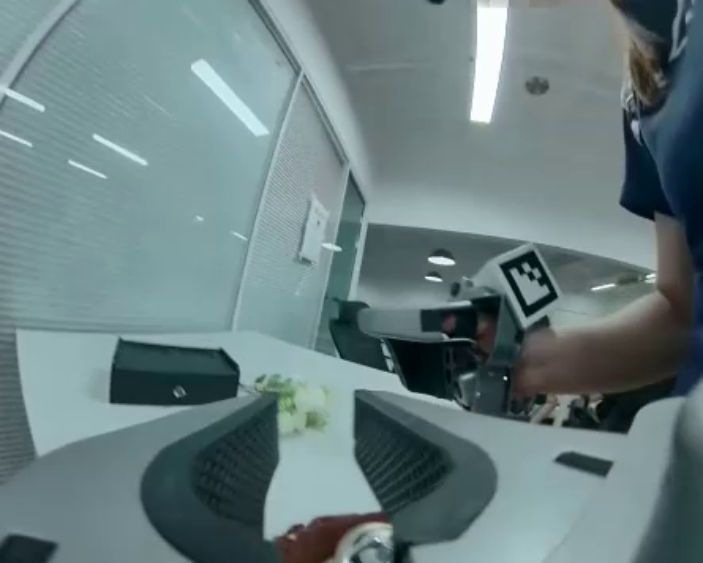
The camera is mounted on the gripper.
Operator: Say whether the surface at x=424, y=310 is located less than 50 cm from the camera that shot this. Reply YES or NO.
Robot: YES
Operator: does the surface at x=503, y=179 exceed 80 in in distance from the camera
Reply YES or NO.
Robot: YES
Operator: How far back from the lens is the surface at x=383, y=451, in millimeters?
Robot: I'd estimate 94 mm.
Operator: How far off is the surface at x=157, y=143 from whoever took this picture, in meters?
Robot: It's roughly 0.570 m from the lens.
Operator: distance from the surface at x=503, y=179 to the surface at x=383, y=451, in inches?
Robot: It's about 143.6 in.
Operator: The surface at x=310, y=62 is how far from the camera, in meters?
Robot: The depth is 1.318 m.
